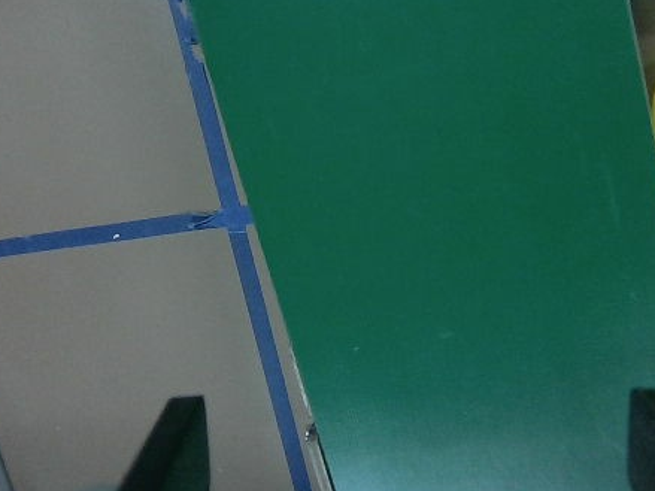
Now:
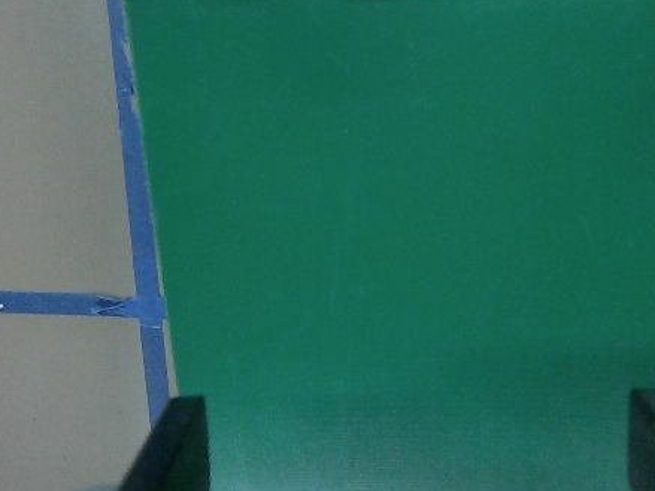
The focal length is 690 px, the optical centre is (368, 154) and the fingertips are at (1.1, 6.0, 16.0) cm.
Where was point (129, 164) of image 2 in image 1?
[199, 101]
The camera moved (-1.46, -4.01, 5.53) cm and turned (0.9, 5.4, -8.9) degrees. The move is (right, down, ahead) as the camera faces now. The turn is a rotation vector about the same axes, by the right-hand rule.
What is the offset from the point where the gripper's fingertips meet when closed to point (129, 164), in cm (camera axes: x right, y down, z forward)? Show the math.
In image 1: (199, 101)
Lens distortion: small
Corrected for the turn = (199, 101) rotated by (-0.9, -5.4, 8.9) degrees = (139, 79)
Disparity in y = 79 − 164 = -85 px
Pixels from centre = 79 − 154 = -75 px
Depth = (focal length × move down − pixels from centre × move ahead) ÷ disparity = (690 × (-4.01) − (-75) × 5.53) ÷ (-85) = (-2766.9 − (-414.75)) ÷ (-85) = -2352.15 ÷ (-85) = 27.7 cm
Right of the camera = (x − centre x) × depth ÷ focal length = (129 − 368) × 27.7 ÷ 690 = -9.6 cm
Down from the camera = (y − centre y) × depth ÷ focal length = (164 − 154) × 27.7 ÷ 690 = 0.4 cm
Offset = (right, down, depth) − fingertips = (-9.6, 0.4, 27.7) − (1.1, 6.0, 16.0) = (-10.7, -5.6, 11.7) cm
If I closed now, would that point be between the fingertips? no
